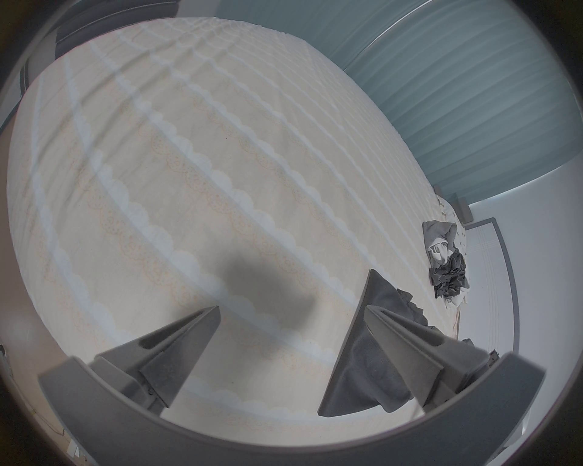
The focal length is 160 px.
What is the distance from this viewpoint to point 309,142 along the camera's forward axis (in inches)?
8.98

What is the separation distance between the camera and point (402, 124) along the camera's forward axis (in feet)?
3.25

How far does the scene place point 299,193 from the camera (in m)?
0.19

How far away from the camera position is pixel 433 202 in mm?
760

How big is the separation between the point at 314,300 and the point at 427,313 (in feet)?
1.46

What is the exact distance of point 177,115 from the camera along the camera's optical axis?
0.13m

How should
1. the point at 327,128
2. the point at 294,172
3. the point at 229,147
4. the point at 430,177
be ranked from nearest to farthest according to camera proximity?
the point at 229,147 → the point at 294,172 → the point at 327,128 → the point at 430,177

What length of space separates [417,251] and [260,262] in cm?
44.1

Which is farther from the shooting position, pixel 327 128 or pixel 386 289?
pixel 327 128

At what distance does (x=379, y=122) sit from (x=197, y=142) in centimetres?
81.1

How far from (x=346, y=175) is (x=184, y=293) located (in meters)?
0.28

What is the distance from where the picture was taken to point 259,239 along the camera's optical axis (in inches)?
5.76

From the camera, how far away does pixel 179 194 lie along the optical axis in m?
0.12

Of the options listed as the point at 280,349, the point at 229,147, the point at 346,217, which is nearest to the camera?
the point at 280,349

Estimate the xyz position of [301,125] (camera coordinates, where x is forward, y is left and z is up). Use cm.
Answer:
(23.1, -1.6, 18.0)

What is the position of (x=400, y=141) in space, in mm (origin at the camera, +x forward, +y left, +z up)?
(759, -673, 566)

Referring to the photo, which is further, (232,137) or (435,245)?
(435,245)

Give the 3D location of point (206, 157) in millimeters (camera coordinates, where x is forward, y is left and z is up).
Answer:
(137, 85, 76)

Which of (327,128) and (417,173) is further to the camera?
(417,173)

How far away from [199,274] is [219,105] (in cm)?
20.7

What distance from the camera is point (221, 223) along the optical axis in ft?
0.43

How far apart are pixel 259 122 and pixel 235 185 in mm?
112

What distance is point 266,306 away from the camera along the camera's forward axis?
13.2cm
